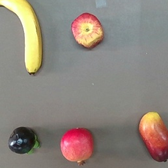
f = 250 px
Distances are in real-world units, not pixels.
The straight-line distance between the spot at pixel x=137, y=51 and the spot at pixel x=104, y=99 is 14 centimetres.
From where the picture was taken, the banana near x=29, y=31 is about 58 centimetres away.
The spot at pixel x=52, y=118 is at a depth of 63 centimetres.
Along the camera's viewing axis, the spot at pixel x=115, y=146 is 62 centimetres out.
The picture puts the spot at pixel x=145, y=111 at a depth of 60 centimetres.
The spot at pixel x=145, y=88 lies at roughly 60 centimetres from the camera.
